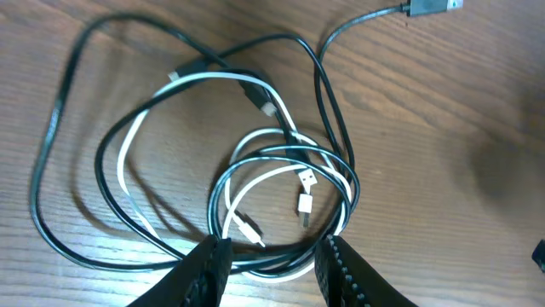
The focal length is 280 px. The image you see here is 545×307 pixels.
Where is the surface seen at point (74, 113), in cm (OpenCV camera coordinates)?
(-13.4, -2.7, 18.4)

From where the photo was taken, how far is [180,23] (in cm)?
20.3

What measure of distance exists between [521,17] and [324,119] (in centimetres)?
27.8

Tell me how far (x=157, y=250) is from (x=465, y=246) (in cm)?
30.5

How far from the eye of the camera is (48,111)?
180 millimetres

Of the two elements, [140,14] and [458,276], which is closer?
[140,14]

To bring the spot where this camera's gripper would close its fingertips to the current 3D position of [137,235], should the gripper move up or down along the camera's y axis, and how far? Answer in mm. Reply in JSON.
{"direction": "down", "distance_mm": 25}

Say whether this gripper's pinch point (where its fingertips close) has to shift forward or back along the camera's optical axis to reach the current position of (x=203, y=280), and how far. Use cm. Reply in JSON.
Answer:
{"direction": "back", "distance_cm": 1.9}

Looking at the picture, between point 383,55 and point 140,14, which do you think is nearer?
point 140,14

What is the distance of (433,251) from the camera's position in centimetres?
28.0

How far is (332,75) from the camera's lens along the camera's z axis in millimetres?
241

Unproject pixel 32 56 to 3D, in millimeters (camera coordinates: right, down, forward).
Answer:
(-156, -62, 176)

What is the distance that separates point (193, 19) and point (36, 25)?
0.326ft

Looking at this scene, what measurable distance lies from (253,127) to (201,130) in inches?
1.59

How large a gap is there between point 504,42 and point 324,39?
22.5cm

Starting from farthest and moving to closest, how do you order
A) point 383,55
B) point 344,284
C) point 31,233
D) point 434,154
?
point 434,154 → point 383,55 → point 31,233 → point 344,284

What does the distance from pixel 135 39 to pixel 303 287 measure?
0.235 m

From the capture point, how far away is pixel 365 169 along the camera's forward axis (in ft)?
0.830

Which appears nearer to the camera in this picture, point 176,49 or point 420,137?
point 176,49

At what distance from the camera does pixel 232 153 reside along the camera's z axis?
216mm

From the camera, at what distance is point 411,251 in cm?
27.1

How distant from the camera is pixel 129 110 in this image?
7.63 inches

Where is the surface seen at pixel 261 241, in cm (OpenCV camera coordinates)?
(-1.0, 7.1, 22.5)

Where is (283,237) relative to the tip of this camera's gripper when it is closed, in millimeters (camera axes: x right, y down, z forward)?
(8, 36, 135)

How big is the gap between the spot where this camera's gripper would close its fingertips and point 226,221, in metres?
0.124

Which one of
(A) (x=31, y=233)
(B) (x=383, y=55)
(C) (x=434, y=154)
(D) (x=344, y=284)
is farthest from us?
(C) (x=434, y=154)

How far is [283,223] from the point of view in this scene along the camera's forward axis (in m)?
0.230
